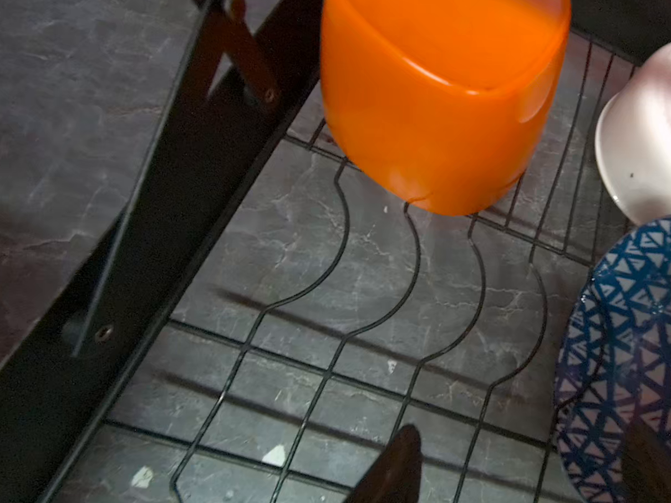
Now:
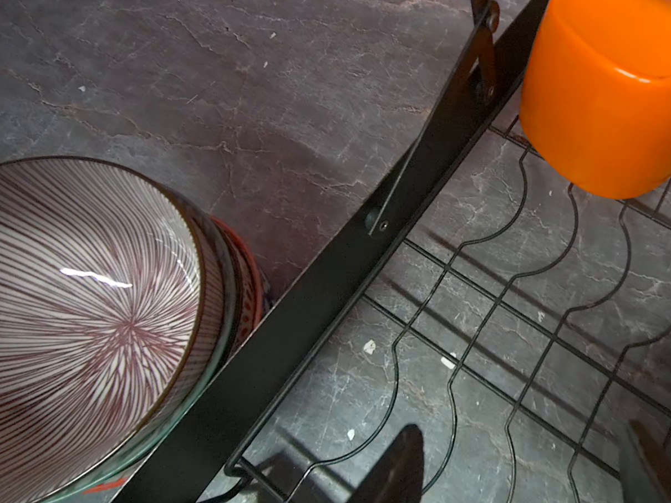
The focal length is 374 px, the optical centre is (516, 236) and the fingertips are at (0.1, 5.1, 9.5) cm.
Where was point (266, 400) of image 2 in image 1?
out of view
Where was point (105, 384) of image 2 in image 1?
out of view
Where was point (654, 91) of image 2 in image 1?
[485, 102]
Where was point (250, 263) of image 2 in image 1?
out of view
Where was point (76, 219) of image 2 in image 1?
out of view
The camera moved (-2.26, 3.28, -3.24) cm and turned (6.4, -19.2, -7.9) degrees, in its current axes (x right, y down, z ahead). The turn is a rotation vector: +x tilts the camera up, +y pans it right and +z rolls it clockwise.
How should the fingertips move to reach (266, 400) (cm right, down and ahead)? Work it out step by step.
Same point in image 1: out of view, so can't triangulate
Depth by eye ~ 18.1 cm
Right of the camera ~ -12.2 cm
Down from the camera ~ 7.4 cm
From the fingertips = (right, down, depth) - fingertips = (-12.2, 7.4, 18.1) - (0.1, 5.1, 9.5) = (-12.3, 2.3, 8.6) cm
Would closing now pinch that exact spot? no
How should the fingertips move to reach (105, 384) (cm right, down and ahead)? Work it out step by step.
Same point in image 1: out of view, so can't triangulate
Depth by eye ~ 15.8 cm
Right of the camera ~ -17.5 cm
Down from the camera ~ 5.9 cm
From the fingertips = (right, down, depth) - fingertips = (-17.5, 5.9, 15.8) - (0.1, 5.1, 9.5) = (-17.6, 0.8, 6.3) cm
Would closing now pinch that exact spot? no
